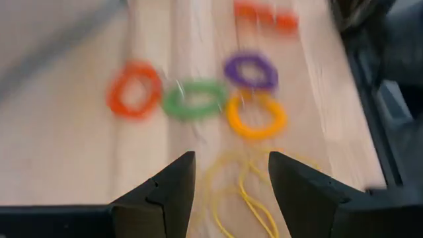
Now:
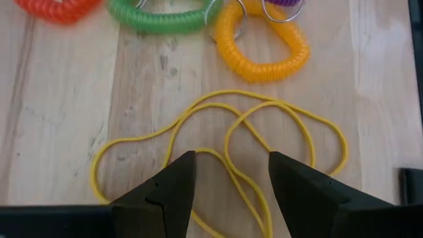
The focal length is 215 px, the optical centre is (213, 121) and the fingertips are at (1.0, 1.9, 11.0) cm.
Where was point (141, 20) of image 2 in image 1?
[182, 113]
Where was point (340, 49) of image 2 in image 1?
[309, 110]
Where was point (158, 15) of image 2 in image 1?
[191, 109]
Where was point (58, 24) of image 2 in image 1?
[133, 119]
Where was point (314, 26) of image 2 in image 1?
[290, 98]
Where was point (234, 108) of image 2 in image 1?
[244, 159]
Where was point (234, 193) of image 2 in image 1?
[250, 214]
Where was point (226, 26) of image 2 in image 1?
[232, 108]
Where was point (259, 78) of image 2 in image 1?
[258, 137]
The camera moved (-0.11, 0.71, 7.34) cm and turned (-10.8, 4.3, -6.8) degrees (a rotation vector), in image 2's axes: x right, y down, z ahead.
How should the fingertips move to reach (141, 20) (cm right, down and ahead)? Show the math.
Same point in image 1: (182, 113)
Lens distortion: small
Corrected for the turn = (182, 113) rotated by (10.8, -4.3, 6.8) degrees = (168, 67)
Disparity in y = 67 - 20 = 47 px
Pixels from centre = 67 - 121 = -54 px
Depth = (focal length * move down - pixels from centre * move ahead) / disparity = (215 * 0.71 - (-54) * 7.34) / 47 = (152.65 - (-396.36)) / 47 = 549.01 / 47 = 11.7 cm
Right of the camera = (x - centre x) * depth / focal length = (141 - 213) * 11.7 / 215 = -3.9 cm
Down from the camera = (y - centre y) * depth / focal length = (20 - 121) * 11.7 / 215 = -5.5 cm
From the fingertips = (right, down, depth) - fingertips = (-3.9, -5.5, 11.7) - (1.0, 1.9, 11.0) = (-4.9, -7.4, 0.7) cm
Would closing now pinch that exact spot? no
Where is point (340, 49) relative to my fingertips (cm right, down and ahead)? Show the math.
Same point in image 1: (309, 110)
Lens distortion: small
Corrected for the turn = (309, 110) rotated by (10.8, -4.3, 6.8) degrees = (295, 80)
Disparity in x = 295 - 340 = -45 px
Pixels from centre = 295 - 213 = 82 px
Depth = (focal length * move right - pixels from centre * move ahead) / disparity = (215 * (-0.11) - 82 * 7.34) / (-45) = (-23.65 - 601.88) / (-45) = -625.53 / (-45) = 13.9 cm
Right of the camera ~ 8.4 cm
Down from the camera ~ -4.7 cm
From the fingertips = (right, down, depth) - fingertips = (8.4, -4.7, 13.9) - (1.0, 1.9, 11.0) = (7.4, -6.6, 2.9) cm
Would closing now pinch that exact spot? no
